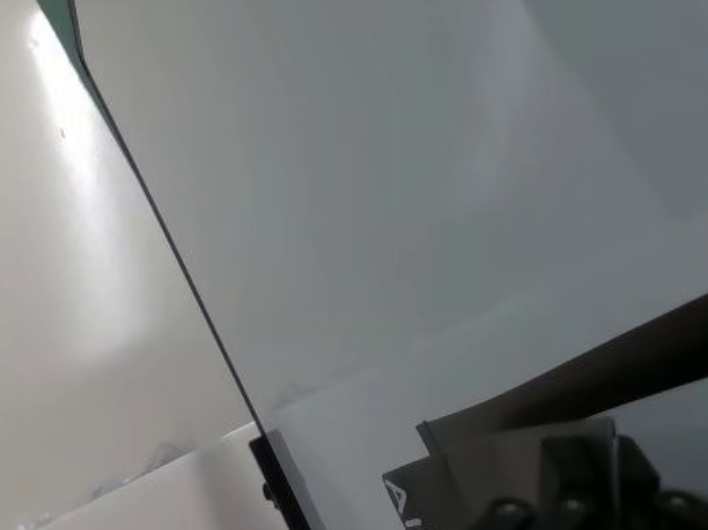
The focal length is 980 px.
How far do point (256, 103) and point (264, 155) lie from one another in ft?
0.107

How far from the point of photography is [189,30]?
501mm

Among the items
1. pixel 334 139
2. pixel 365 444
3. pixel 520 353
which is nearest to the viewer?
pixel 520 353

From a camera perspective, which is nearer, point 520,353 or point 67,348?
point 520,353

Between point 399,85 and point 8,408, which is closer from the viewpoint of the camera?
point 399,85

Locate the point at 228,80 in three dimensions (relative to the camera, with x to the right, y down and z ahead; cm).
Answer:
(-6.0, -8.8, 47.2)

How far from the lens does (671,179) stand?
0.637ft

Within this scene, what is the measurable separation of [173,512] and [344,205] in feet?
2.428

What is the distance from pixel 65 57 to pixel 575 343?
1.374 m

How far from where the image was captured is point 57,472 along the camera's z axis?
1.177 metres

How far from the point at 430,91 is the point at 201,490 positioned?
0.853 meters

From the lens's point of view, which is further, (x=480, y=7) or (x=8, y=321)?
(x=8, y=321)

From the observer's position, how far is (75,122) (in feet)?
4.711

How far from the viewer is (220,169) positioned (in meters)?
0.574

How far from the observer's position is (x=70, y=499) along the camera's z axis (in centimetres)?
115.2

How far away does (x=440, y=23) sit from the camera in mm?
255

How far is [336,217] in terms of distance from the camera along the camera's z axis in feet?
1.329

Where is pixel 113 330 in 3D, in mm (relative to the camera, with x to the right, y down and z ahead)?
(-313, 86, 1277)

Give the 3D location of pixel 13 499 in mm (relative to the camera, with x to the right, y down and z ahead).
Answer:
(-402, 278, 1158)

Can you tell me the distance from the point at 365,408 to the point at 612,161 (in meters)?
0.309

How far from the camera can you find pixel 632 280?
0.723 ft

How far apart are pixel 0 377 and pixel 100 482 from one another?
19.7 cm

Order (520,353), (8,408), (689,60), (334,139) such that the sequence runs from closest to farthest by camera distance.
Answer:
1. (689,60)
2. (520,353)
3. (334,139)
4. (8,408)
